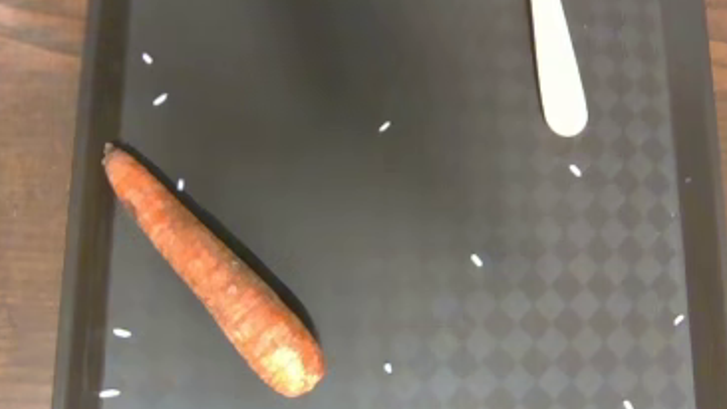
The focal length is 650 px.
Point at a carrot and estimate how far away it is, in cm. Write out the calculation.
Location: (269, 334)
Edges: (120, 149), (311, 388)
Apparent span = √((311 − 120)² + (388 − 149)²) = 306 px
Actual span ≈ 12.8 cm
Distance = focal length × actual span ÷ apparent span = 650 × 12.8 ÷ 306 = 27.2 cm
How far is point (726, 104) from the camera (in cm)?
34.7
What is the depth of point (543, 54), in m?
0.32
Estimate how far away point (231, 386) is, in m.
0.27
